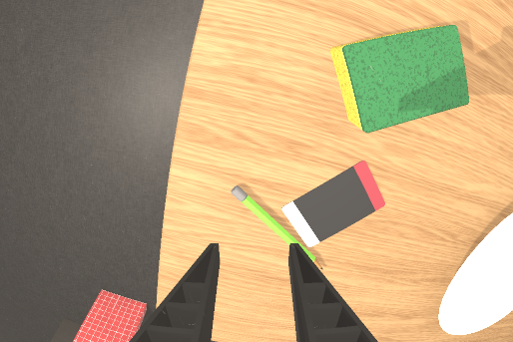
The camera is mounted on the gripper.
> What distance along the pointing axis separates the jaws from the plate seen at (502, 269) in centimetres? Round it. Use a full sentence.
Depth-wise, along the approach, the plate seen at (502, 269) lies in front of the fingers by 14 cm.
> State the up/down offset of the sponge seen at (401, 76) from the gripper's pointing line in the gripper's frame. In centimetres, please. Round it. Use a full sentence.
Relative to where the jaws point in the wrist view, the sponge seen at (401, 76) is 6 cm up.
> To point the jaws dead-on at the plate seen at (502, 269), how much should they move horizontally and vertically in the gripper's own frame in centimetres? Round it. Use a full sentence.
Relative to where the gripper currently aims, the plate seen at (502, 269) lies 36 cm to the right and 17 cm down.
